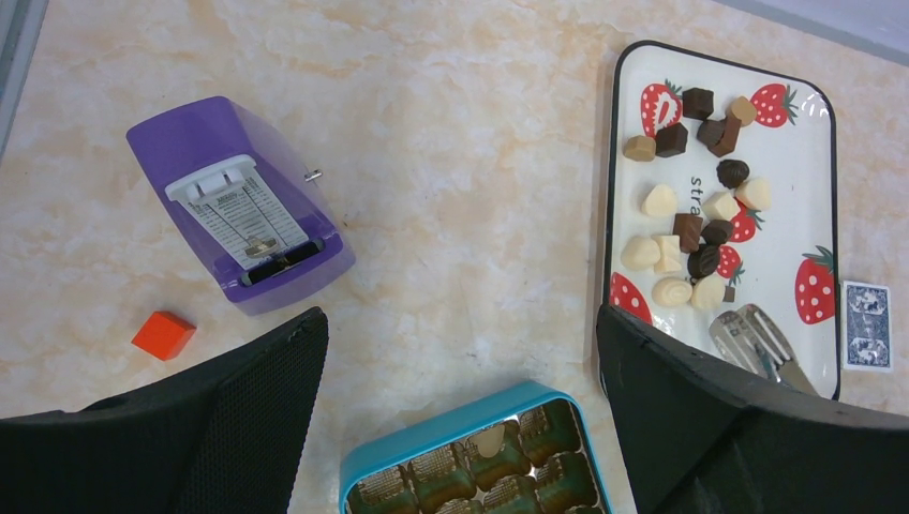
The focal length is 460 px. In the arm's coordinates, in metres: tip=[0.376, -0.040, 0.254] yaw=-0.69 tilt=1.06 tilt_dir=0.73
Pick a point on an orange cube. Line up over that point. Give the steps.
Orange cube: pixel (163, 334)
Going straight down, the gripper lands at: (391, 328)
Gap right in the image: about -0.156 m
Gap up in the image: about -0.006 m
Image right, in the arm's axes = (cos(yaw), sin(yaw)) = (cos(-0.69), sin(-0.69)) = (0.771, -0.637)
Image up, in the arm's axes = (-sin(yaw), cos(yaw)) = (0.637, 0.771)
Move = gap right * image right + gap up * image up = -0.156 * (0.771, -0.637) + (-0.006) * (0.637, 0.771) = (-0.124, 0.095) m
Goal = tip + move = (0.376, -0.040) + (-0.124, 0.095) = (0.252, 0.055) m
Distance to move = sqrt((-0.124)^2 + 0.095^2) = 0.156 m
Already lined up (within 0.02 m)? 0.156 >= 0.02, so no
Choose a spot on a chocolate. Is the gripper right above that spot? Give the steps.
Chocolate: pixel (687, 231)
Going straight down, the gripper lands at: (391, 328)
Gap right in the image: about 0.270 m
Gap up in the image: about 0.089 m
Image right, in the arm's axes = (cos(yaw), sin(yaw)) = (cos(-0.69), sin(-0.69)) = (0.771, -0.637)
Image up, in the arm's axes = (-sin(yaw), cos(yaw)) = (0.637, 0.771)
Move = gap right * image right + gap up * image up = 0.270 * (0.771, -0.637) + 0.089 * (0.637, 0.771) = (0.265, -0.103) m
Goal = tip + move = (0.376, -0.040) + (0.265, -0.103) = (0.641, -0.143) m
Distance to move = sqrt(0.265^2 + (-0.103)^2) = 0.284 m
Lined up (within 0.02 m)? 0.284 >= 0.02, so no
